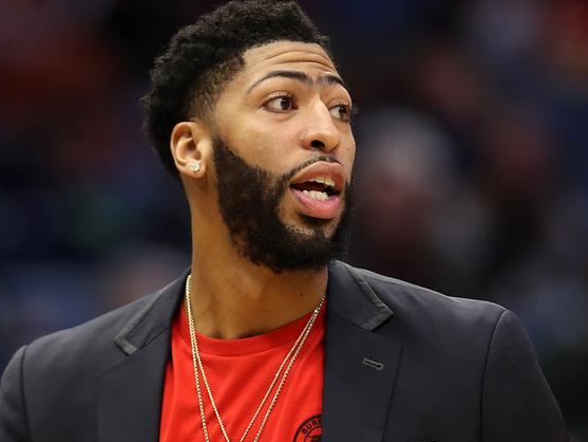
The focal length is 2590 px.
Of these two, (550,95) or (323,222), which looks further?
(550,95)

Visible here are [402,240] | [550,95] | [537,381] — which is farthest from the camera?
[550,95]

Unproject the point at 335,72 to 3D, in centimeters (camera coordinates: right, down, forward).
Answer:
(10, -38, 659)

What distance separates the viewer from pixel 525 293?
13160 mm

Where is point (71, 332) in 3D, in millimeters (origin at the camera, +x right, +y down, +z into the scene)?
(-589, 294, 6837)

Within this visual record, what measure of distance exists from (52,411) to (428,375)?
3.27ft

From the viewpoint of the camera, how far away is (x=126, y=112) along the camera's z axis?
49.9 ft

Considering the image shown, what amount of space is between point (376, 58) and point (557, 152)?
1464 millimetres

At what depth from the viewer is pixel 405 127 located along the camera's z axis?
47.9 ft

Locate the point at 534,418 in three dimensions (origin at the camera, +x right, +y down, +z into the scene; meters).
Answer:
(0.55, 0.45, 5.94)

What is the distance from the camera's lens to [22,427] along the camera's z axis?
21.4ft

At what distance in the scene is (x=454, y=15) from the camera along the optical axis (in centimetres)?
1664

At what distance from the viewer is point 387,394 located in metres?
6.04

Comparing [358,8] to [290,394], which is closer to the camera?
[290,394]

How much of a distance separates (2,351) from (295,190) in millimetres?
6253

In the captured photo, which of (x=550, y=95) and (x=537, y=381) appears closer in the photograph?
(x=537, y=381)

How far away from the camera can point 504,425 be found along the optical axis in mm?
5904

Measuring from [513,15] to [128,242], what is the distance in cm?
373

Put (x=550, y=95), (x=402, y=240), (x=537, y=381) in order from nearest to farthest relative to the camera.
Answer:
(x=537, y=381) < (x=402, y=240) < (x=550, y=95)

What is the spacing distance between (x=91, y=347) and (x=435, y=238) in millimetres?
6533

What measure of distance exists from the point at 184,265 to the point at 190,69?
22.2ft

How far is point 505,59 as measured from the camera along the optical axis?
16.1 metres

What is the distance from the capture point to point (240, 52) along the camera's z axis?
6.55 metres
